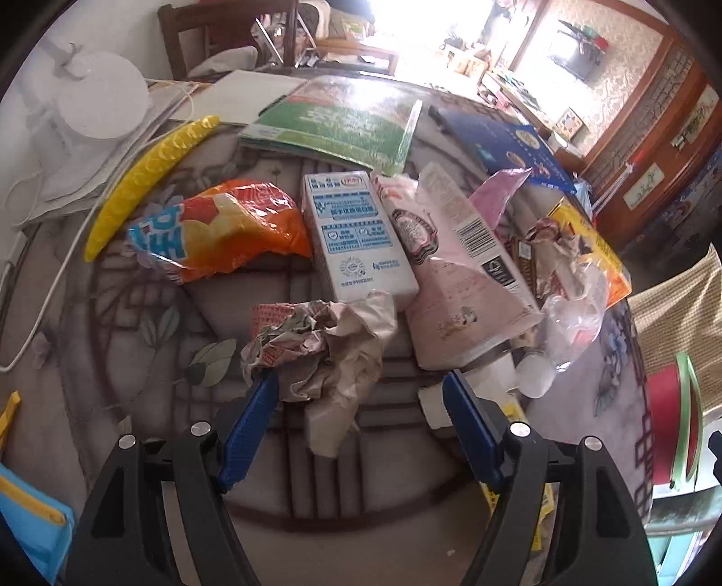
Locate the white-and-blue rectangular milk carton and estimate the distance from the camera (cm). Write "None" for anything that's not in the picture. (357, 235), 17.0 centimeters
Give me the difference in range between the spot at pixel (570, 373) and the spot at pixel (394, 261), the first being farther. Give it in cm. 3.6 centimeters
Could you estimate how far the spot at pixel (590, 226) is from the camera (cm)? 22.0 centimeters
